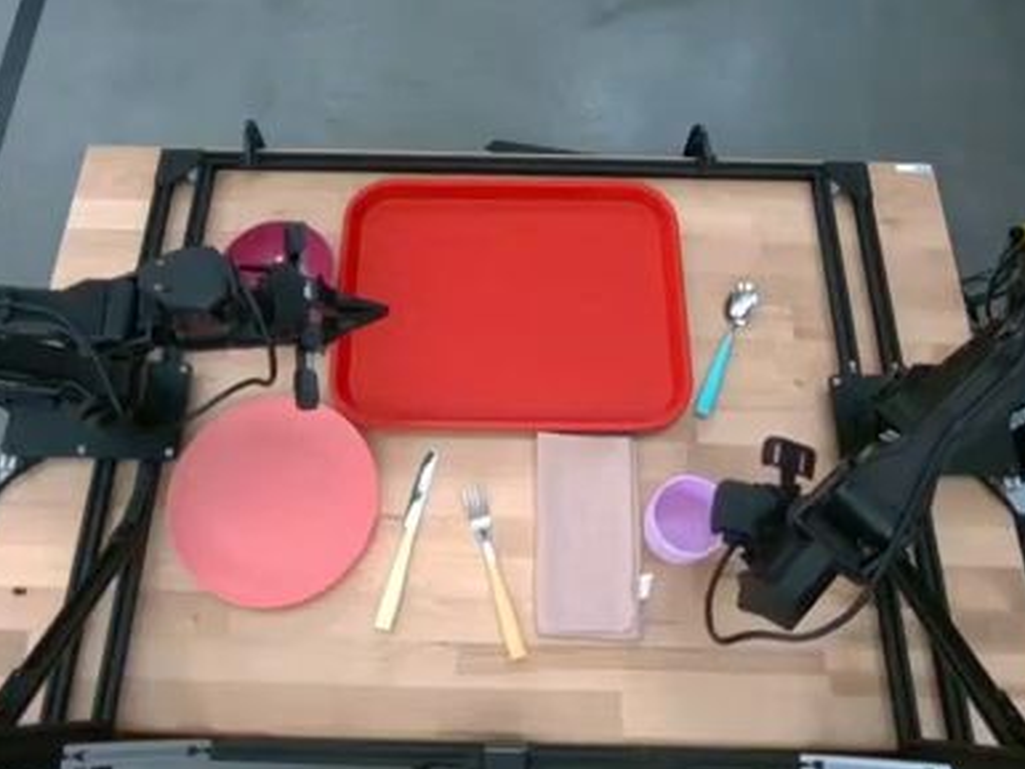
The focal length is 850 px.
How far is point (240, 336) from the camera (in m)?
0.80
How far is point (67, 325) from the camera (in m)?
0.76
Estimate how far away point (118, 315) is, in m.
0.77
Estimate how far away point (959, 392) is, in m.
0.68
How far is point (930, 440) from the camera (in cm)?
68.8
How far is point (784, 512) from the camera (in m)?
0.82
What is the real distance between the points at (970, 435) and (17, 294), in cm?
82.1
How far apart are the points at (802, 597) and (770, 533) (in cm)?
10.3
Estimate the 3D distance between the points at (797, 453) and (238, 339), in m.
0.58
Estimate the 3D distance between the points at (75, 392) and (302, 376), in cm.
28.1
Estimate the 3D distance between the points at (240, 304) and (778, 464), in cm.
56.4
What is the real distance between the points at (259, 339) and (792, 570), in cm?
52.3
